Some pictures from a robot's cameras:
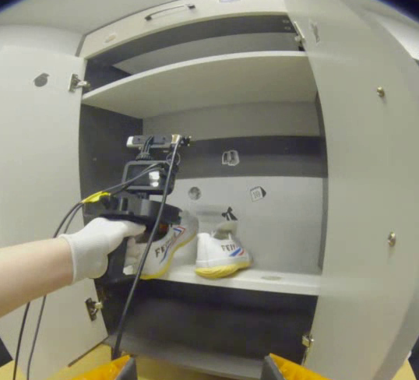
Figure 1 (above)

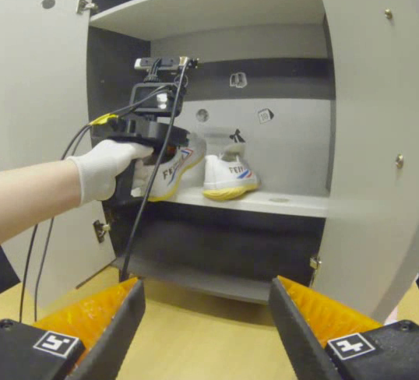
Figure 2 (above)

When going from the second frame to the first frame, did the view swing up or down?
up
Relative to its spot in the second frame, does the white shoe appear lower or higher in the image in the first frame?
lower
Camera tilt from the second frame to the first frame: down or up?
up
